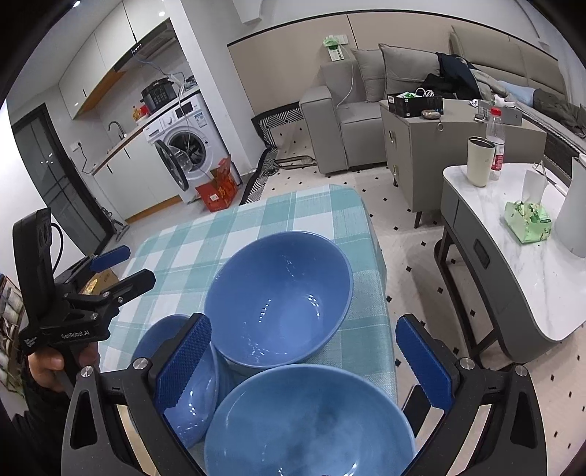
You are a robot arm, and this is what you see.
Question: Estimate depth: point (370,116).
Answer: about 1104 millimetres

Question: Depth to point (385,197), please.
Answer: about 1118 millimetres

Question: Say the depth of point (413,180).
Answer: about 714 millimetres

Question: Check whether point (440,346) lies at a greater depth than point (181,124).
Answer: no

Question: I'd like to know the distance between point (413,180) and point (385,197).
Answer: about 408 millimetres

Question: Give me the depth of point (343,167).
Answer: about 1352 millimetres

